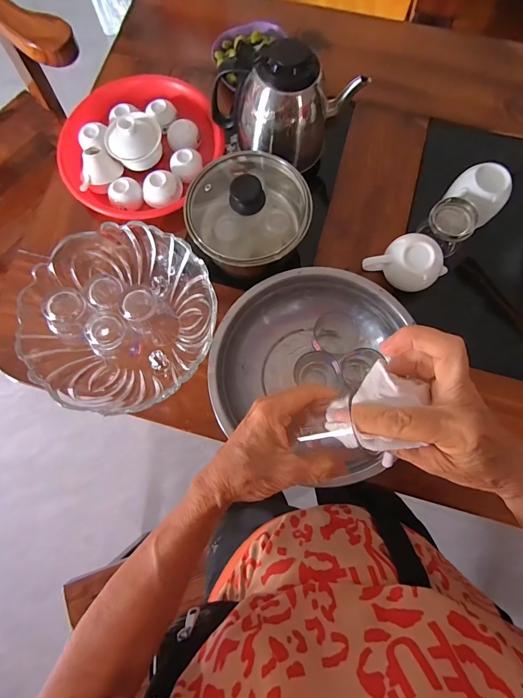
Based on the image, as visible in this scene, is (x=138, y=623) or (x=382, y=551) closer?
(x=138, y=623)

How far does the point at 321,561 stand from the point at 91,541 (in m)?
1.000

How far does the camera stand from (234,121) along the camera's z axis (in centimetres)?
51.8

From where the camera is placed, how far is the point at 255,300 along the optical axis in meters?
0.451

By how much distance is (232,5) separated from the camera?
64.1cm

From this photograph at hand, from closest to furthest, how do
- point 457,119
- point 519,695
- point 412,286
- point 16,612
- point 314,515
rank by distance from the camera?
point 519,695, point 314,515, point 412,286, point 457,119, point 16,612

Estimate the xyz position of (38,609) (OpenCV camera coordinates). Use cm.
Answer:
(-68.7, 80.1, 108.2)

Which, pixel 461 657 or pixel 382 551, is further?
pixel 382 551

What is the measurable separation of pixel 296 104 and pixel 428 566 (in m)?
0.563

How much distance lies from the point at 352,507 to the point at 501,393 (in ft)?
0.872

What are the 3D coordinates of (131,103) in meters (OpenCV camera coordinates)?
(-0.212, -0.398, 0.571)

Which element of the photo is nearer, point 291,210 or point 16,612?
point 291,210

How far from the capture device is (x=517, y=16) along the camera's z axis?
1034 millimetres

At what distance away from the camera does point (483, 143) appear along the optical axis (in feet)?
1.871

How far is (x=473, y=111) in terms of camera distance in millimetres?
587

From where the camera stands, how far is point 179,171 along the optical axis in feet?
1.800

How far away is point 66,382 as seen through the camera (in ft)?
1.414

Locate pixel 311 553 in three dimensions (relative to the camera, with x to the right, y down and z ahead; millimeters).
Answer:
(50, 202, 346)

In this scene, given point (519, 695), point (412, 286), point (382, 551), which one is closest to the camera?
point (519, 695)

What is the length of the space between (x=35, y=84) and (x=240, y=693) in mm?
1315

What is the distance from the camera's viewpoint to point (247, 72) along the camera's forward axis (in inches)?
17.75

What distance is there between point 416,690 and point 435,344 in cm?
20.1

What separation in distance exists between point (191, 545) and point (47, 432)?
3.821ft
